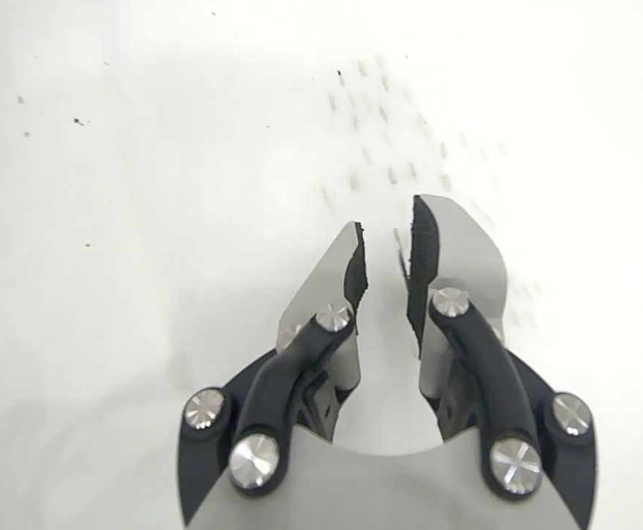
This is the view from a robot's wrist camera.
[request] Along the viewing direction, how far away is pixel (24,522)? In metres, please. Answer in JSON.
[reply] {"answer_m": 0.144}
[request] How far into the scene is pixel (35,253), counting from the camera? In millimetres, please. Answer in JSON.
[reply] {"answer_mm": 153}
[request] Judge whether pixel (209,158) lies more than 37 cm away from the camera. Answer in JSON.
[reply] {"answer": false}
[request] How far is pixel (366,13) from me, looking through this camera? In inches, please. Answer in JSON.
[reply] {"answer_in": 6.2}
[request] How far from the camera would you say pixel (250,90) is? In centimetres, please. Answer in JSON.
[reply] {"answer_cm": 15.5}
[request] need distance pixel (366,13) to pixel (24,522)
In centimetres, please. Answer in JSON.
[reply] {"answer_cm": 25.7}
